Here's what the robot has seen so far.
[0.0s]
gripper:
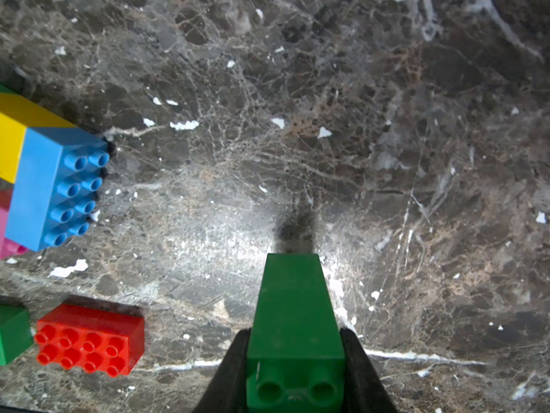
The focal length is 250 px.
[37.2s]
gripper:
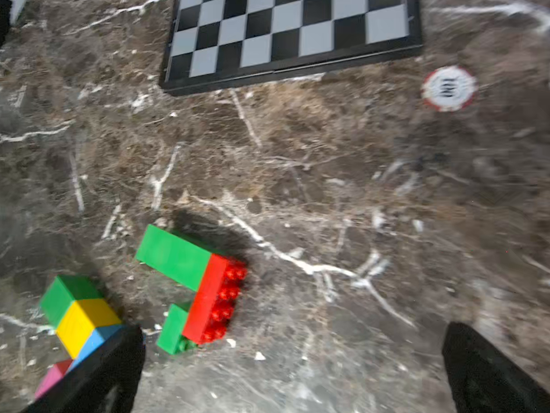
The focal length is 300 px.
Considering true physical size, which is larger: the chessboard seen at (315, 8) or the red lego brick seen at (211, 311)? The chessboard
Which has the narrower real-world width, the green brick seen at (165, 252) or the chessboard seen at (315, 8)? The green brick
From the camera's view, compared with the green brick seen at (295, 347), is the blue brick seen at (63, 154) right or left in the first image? Left
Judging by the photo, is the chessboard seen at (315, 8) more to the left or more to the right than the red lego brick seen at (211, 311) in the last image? Right
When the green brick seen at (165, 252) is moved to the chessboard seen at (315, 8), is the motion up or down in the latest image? Up
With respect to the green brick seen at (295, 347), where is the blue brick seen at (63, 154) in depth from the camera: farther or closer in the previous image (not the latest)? Farther
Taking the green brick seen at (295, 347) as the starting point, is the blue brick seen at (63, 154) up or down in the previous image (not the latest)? Up
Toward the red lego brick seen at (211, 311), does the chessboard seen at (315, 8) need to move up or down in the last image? Down
